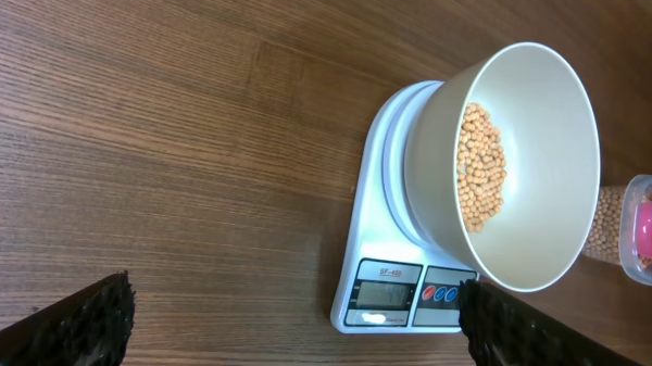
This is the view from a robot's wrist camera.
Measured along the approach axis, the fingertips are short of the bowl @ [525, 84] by 8.2 in.
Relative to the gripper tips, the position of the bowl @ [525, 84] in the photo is higher.
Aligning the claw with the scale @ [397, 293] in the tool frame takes 3.0 in right and 5.6 in down.
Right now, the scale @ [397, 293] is 8.5 in from the gripper tips.
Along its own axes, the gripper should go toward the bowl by 6.9 in right and 0.5 in up.
